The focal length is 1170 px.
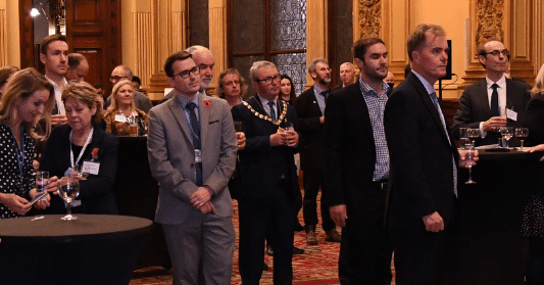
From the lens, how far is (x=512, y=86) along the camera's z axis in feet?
23.5

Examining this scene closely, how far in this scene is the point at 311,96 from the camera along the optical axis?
1026 cm

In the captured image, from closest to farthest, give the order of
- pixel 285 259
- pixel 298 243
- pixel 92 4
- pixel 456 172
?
pixel 456 172 → pixel 285 259 → pixel 298 243 → pixel 92 4

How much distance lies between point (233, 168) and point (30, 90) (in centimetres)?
109

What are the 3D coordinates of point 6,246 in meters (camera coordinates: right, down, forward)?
(-0.80, 0.31, 3.58)

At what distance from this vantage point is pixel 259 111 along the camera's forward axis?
27.3ft

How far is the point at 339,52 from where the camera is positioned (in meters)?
15.4

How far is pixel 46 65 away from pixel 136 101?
12.3ft

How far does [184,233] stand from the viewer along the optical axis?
5830mm

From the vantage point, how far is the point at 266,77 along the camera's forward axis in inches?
326

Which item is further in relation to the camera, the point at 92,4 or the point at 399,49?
the point at 92,4

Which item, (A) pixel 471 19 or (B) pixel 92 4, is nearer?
(A) pixel 471 19

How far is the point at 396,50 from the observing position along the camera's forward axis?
14008 mm

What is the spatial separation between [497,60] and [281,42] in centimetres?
969

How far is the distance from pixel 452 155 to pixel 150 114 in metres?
1.60

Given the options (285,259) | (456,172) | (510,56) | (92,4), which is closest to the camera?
(456,172)

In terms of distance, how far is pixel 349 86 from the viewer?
594 cm

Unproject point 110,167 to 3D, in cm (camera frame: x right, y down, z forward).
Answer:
(-80, 12, 587)

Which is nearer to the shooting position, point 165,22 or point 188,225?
point 188,225

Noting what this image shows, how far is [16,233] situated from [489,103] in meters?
4.27

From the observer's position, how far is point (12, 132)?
548 cm

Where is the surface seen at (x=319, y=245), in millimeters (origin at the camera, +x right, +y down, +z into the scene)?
(417, 892, 10142)

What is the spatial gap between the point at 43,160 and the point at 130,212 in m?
2.26
